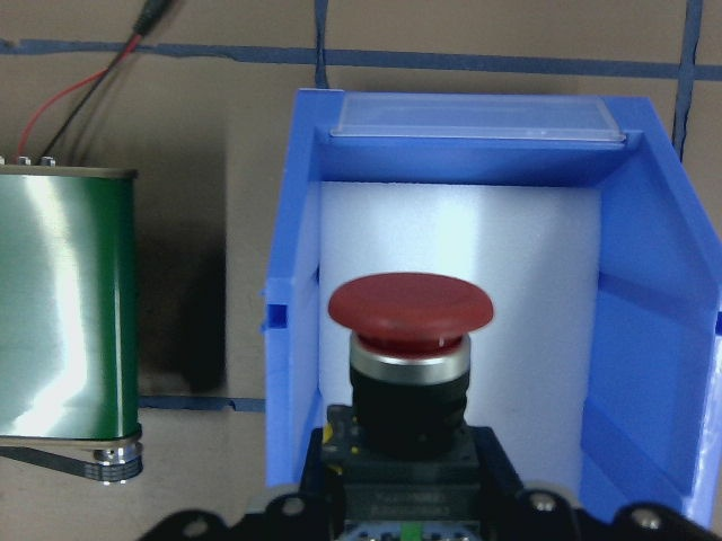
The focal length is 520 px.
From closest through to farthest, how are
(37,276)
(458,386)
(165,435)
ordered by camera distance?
(458,386)
(37,276)
(165,435)

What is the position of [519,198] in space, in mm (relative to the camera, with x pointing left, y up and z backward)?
(-95, 44, -321)

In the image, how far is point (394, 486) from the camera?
0.401 feet

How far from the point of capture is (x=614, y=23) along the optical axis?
1.094 ft

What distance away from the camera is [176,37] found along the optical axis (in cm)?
33.7

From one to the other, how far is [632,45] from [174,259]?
1.090 ft

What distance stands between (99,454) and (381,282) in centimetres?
24.9

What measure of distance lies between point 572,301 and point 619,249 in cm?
4.5

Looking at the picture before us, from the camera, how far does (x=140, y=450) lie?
318 mm

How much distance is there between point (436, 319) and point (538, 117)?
0.20 m

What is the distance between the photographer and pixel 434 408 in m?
0.13

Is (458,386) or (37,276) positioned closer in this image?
(458,386)

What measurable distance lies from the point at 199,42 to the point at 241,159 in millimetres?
78

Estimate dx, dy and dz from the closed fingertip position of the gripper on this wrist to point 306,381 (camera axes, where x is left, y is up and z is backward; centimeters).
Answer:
(4.1, 0.0, -11.3)

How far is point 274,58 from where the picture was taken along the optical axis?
0.34m

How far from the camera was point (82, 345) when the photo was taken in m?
0.30

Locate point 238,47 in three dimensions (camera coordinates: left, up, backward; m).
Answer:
(0.080, 0.144, -0.338)

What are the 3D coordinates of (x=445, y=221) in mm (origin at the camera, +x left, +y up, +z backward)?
(-50, 30, -323)

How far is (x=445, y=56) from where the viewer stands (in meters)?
0.34

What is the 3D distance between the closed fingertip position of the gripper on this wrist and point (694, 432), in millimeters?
159

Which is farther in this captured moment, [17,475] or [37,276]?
[17,475]

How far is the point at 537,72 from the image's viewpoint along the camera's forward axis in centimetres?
33.8

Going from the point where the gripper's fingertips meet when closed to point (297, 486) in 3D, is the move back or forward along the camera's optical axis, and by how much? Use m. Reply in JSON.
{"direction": "back", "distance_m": 0.037}

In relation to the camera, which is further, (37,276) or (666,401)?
(37,276)

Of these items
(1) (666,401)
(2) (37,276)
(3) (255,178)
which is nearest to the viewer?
(1) (666,401)

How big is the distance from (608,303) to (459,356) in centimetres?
22.1

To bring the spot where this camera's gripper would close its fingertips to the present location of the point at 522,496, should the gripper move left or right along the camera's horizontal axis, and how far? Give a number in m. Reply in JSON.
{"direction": "right", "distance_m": 0.023}
